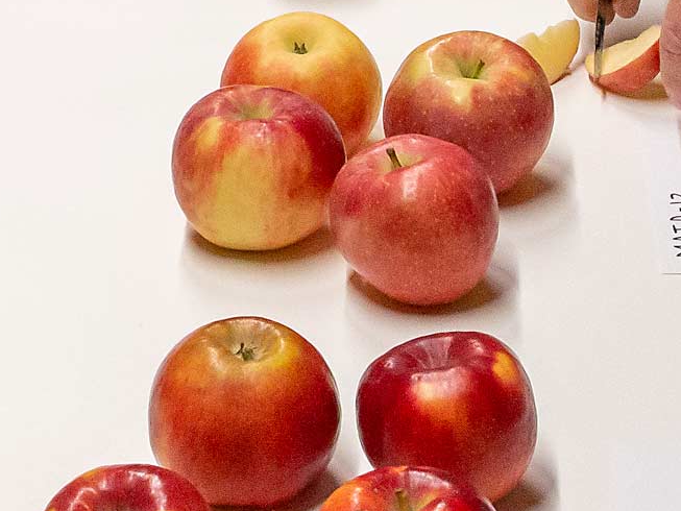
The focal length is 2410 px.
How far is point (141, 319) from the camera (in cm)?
111.0
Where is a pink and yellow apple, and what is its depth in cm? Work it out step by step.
Position in the image: (256, 167)
Edge pixels: (179, 203), (337, 126)
Span in pixels = sqrt((337 - 179)^2 + (203 - 126)^2) = 176 px
Actual span ≈ 8.2 cm
Depth = focal length * actual span / span in pixels = 2410 * 8.2 / 176 = 112.3 cm
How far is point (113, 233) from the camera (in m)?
1.162
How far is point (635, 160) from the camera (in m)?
1.232
